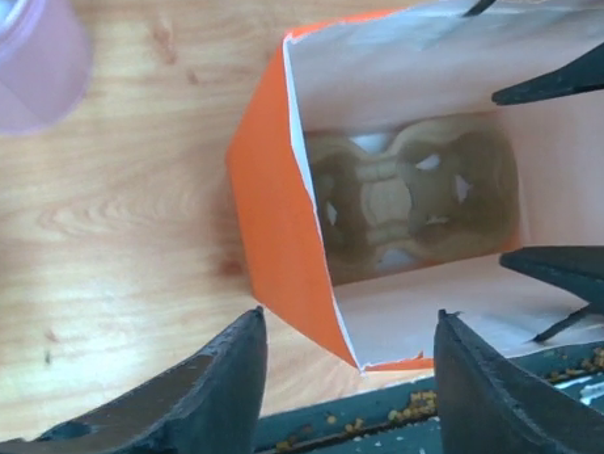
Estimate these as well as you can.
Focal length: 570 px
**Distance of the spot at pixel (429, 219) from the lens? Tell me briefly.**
Approximately 43.1 centimeters.

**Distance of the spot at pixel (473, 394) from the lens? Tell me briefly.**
Approximately 9.5 centimeters.

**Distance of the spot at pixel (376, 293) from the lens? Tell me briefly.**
Approximately 37.3 centimeters.

